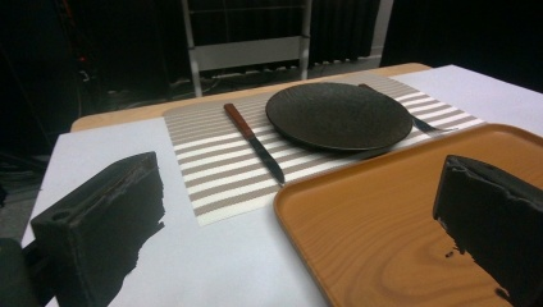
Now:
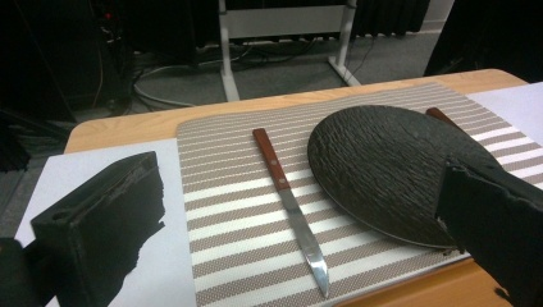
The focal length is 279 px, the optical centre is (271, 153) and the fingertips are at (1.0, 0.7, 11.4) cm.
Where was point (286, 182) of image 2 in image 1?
[251, 131]
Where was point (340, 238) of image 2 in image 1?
[294, 159]
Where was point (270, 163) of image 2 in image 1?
[239, 122]
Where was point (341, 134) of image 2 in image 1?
[291, 102]
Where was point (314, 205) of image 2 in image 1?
[274, 144]
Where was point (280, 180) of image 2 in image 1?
[246, 131]
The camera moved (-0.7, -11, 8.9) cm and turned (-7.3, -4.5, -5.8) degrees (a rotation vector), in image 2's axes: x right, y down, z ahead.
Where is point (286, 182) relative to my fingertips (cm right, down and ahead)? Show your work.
Same point in image 1: (251, 131)
Lens distortion: small
Corrected for the turn = (251, 131) rotated by (7.3, 4.5, 5.8) degrees = (277, 94)
Parallax in y = 94 - 182 = -88 px
Pixels from centre = 94 - 153 = -59 px
Depth = (focal length · move down - pixels from centre · move ahead) / parallax = (279 · (-11) - (-59) · 8.9) / (-88) = (-3069 - (-525.1)) / (-88) = -2543.9 / (-88) = 28.9 cm
Right of the camera = (x - centre x) · depth / focal length = (286 - 271) · 28.9 / 279 = 1.6 cm
Down from the camera = (y - centre y) · depth / focal length = (182 - 153) · 28.9 / 279 = 3.0 cm
Offset = (right, down, depth) - fingertips = (1.6, 3.0, 28.9) - (1.0, 0.7, 11.4) = (0.6, 2.3, 17.5) cm
Between the fingers? no
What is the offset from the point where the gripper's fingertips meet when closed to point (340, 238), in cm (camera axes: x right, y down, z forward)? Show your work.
Same point in image 1: (294, 159)
Lens distortion: small
Corrected for the turn = (294, 159) rotated by (7.3, 4.5, 5.8) degrees = (317, 127)
Parallax in y = 127 - 238 = -111 px
Pixels from centre = 127 - 153 = -26 px
Depth = (focal length · move down - pixels from centre · move ahead) / parallax = (279 · (-11) - (-26) · 8.9) / (-111) = (-3069 - (-231.4)) / (-111) = -2837.6 / (-111) = 25.6 cm
Right of the camera = (x - centre x) · depth / focal length = (340 - 271) · 25.6 / 279 = 6.3 cm
Down from the camera = (y - centre y) · depth / focal length = (238 - 153) · 25.6 / 279 = 7.8 cm
Offset = (right, down, depth) - fingertips = (6.3, 7.8, 25.6) - (1.0, 0.7, 11.4) = (5.3, 7.1, 14.2) cm
Between the fingers? no
